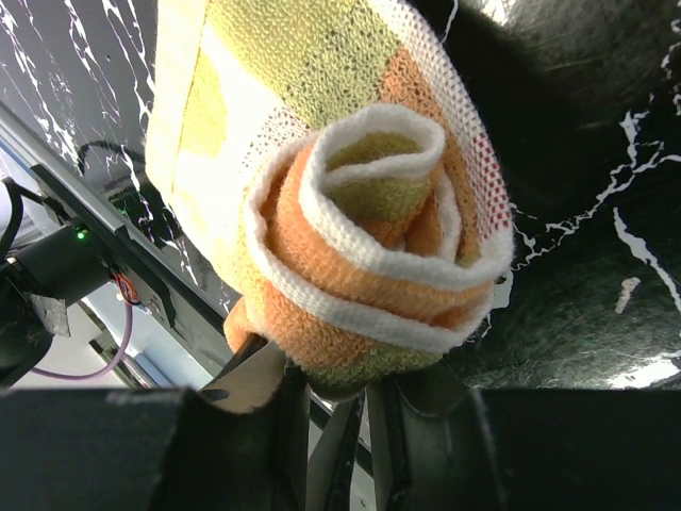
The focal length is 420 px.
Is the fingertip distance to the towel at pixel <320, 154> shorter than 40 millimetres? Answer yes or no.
No.
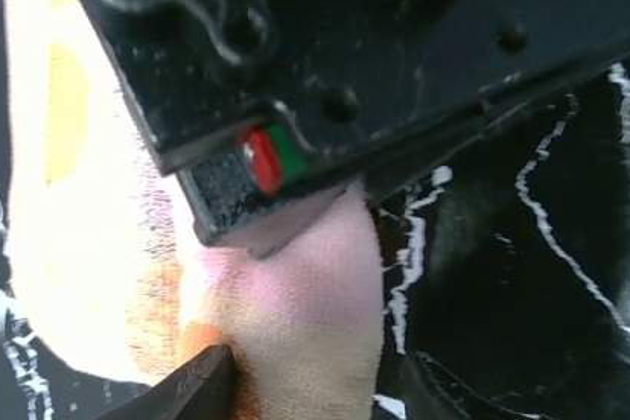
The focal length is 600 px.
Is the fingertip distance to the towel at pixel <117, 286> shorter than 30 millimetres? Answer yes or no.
No.
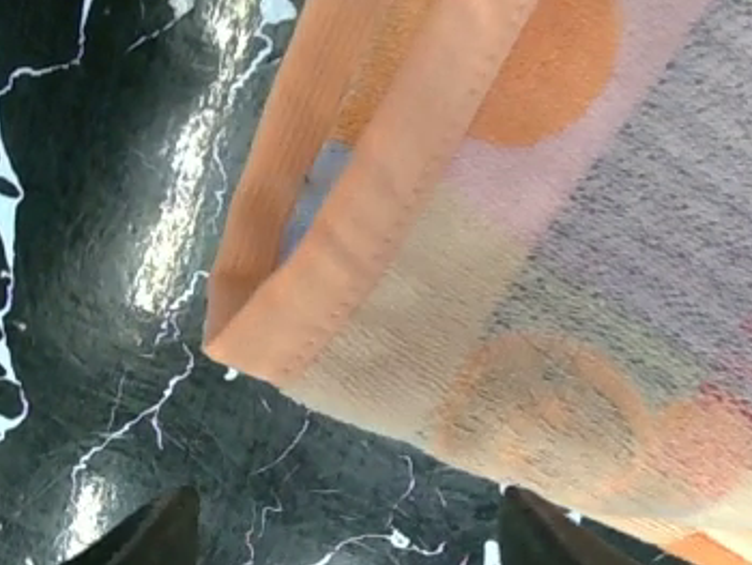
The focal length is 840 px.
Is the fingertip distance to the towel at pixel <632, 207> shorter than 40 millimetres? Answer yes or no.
No.
